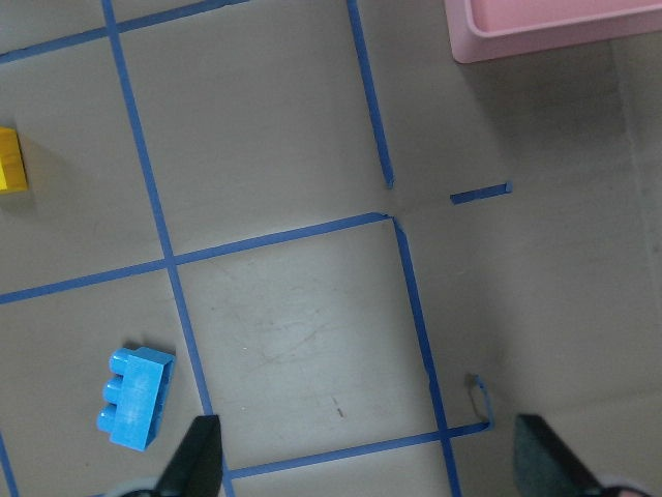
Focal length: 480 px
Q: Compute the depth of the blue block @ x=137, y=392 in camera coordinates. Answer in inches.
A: around 18.9 in
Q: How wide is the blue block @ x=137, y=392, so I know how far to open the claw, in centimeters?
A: around 6.2 cm
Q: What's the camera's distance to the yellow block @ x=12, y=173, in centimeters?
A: around 48.2 cm
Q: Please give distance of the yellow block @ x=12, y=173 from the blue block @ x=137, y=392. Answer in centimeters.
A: around 25.4 cm
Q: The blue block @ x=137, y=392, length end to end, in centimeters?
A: around 10.0 cm
